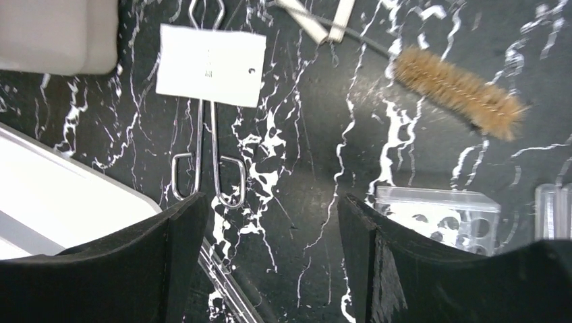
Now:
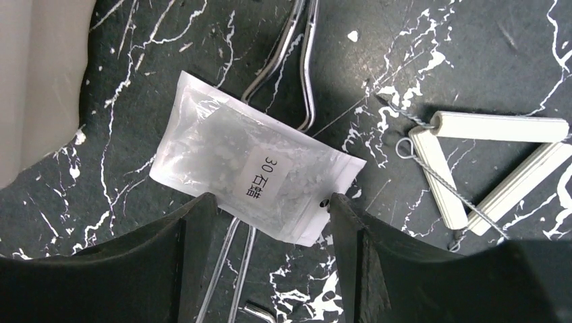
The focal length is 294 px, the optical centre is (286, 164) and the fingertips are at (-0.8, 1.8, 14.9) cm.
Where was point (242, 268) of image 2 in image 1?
[213, 127]
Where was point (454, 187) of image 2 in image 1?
[311, 16]
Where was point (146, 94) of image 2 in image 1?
[146, 30]
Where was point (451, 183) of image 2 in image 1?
[308, 13]
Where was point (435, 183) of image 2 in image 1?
[299, 18]
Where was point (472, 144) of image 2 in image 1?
out of view
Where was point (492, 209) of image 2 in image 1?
[337, 19]
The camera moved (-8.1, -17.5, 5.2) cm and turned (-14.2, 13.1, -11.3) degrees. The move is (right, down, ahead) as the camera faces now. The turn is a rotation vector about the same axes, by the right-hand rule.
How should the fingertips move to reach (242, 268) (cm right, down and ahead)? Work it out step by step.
Match in image 1: (213, 127)
Lens distortion: small
With the camera's turn undone = (213, 127) rotated by (14.2, -13.1, 11.3) degrees = (146, 18)
Parallax in y = 18 - 268 = -250 px
Pixels from centre = 18 - 164 = -146 px
Depth = (focal length * move down - pixels from centre * move ahead) / parallax = (294 * (-17.5) - (-146) * 5.2) / (-250) = (-5145 - (-759.2)) / (-250) = -4385.8 / (-250) = 17.5 cm
Right of the camera = (x - centre x) * depth / focal length = (242 - 286) * 17.5 / 294 = -2.6 cm
Down from the camera = (y - centre y) * depth / focal length = (268 - 164) * 17.5 / 294 = 6.2 cm
Offset = (right, down, depth) - fingertips = (-2.6, 6.2, 17.5) - (-0.8, 1.8, 14.9) = (-1.8, 4.4, 2.6) cm
Would closing now pinch that exact spot? no
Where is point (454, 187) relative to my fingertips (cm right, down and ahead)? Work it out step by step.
Match in image 1: (311, 16)
Lens distortion: small
With the camera's turn undone = (311, 16) rotated by (14.2, -13.1, 11.3) degrees = (284, -87)
Parallax in y = -87 - 187 = -274 px
Pixels from centre = -87 - 164 = -251 px
Depth = (focal length * move down - pixels from centre * move ahead) / parallax = (294 * (-17.5) - (-251) * 5.2) / (-274) = (-5145 - (-1305.2)) / (-274) = -3839.8 / (-274) = 14.0 cm
Right of the camera = (x - centre x) * depth / focal length = (454 - 286) * 14.0 / 294 = 8.0 cm
Down from the camera = (y - centre y) * depth / focal length = (187 - 164) * 14.0 / 294 = 1.1 cm
Offset = (right, down, depth) - fingertips = (8.0, 1.1, 14.0) - (-0.8, 1.8, 14.9) = (8.8, -0.7, -0.9) cm
Would closing now pinch that exact spot? no
